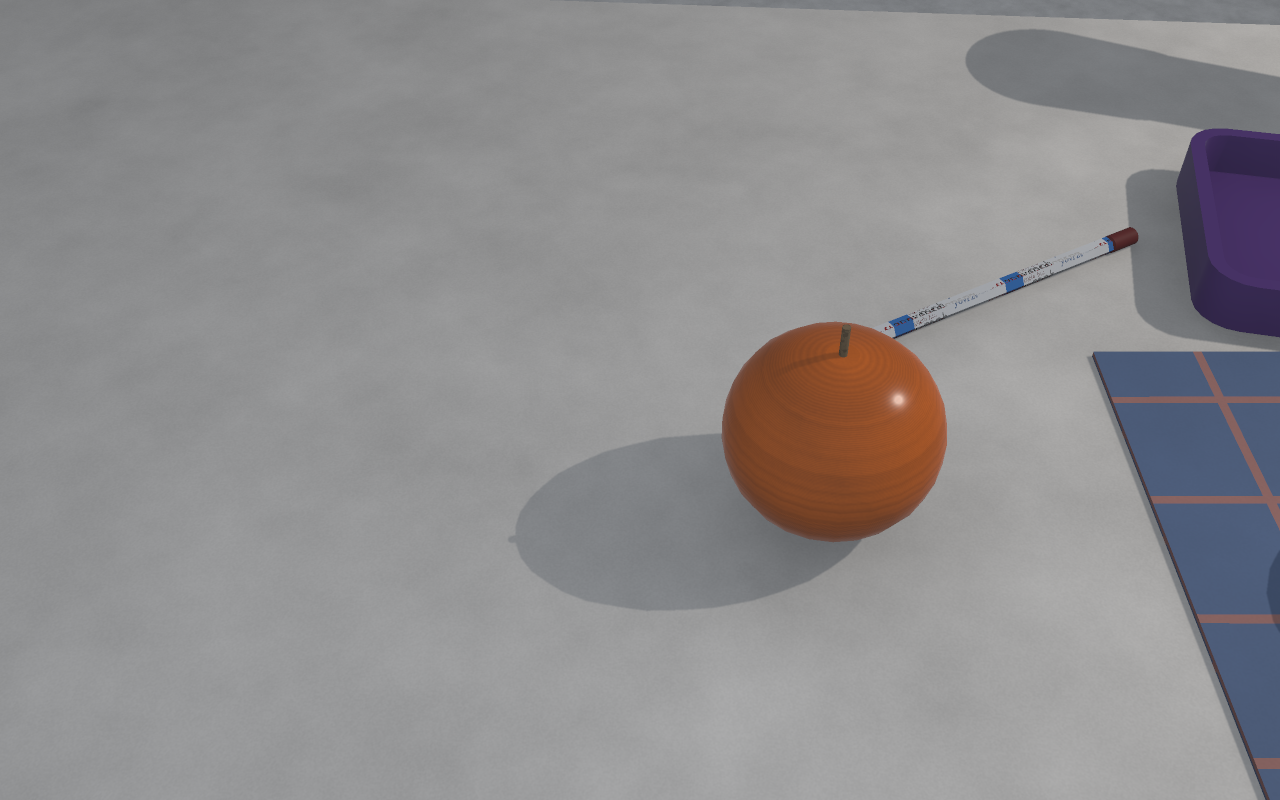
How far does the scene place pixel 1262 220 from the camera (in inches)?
18.69

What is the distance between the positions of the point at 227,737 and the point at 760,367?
18.0cm

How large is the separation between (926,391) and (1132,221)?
0.667 ft

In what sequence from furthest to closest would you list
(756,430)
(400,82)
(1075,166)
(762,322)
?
1. (400,82)
2. (1075,166)
3. (762,322)
4. (756,430)

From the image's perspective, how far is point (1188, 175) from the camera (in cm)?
48.0

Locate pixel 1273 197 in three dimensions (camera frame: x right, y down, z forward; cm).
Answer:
(26.1, -8.3, 48.6)

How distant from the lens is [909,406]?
12.98 inches

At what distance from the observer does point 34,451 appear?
400mm

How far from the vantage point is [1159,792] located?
0.30 metres

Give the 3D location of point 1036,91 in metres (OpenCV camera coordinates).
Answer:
(0.189, -0.147, 0.562)

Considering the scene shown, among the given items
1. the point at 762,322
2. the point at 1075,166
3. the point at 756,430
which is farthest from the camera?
the point at 1075,166

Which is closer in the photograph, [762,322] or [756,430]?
[756,430]

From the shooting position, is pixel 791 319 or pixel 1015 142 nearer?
pixel 791 319

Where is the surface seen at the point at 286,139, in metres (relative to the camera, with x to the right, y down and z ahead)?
(-0.163, -0.120, 0.543)

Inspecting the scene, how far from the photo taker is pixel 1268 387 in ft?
1.34

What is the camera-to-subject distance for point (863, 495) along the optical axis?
12.94 inches

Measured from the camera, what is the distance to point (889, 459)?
12.84 inches

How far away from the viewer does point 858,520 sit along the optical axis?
33.5cm

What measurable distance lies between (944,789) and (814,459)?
92 mm

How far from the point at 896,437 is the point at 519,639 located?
12.2 centimetres

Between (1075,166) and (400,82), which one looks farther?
(400,82)

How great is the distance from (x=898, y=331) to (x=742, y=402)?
0.367 ft
